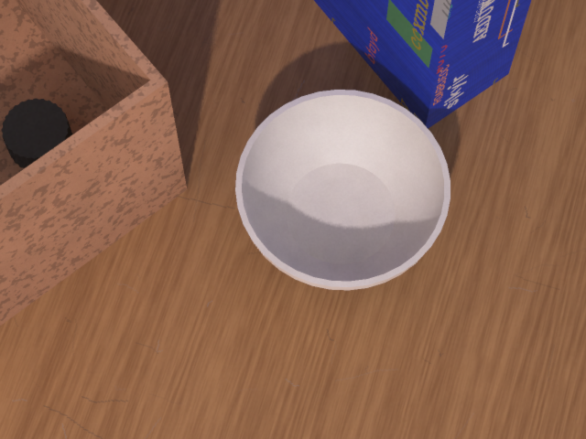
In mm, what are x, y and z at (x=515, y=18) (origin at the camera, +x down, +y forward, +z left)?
(-98, 675, -109)

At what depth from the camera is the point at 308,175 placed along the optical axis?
0.713 m

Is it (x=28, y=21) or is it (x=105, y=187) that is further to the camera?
(x=28, y=21)

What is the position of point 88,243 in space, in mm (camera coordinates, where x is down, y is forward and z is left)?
(12, 682, 101)

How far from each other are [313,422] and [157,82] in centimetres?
18.4

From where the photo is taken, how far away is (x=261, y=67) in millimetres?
741

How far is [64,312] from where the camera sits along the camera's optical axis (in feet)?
2.262

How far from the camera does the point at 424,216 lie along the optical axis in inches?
27.12

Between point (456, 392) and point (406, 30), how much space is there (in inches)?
6.99

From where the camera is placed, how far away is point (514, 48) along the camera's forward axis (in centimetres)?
71.0

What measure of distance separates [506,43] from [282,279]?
164 mm

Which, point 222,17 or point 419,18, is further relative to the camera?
point 222,17

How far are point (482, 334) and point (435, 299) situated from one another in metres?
0.029

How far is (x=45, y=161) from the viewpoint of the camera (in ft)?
1.931

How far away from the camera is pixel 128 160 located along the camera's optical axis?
25.14 inches

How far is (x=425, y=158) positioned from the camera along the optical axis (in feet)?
2.266

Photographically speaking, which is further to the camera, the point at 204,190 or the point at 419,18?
the point at 204,190
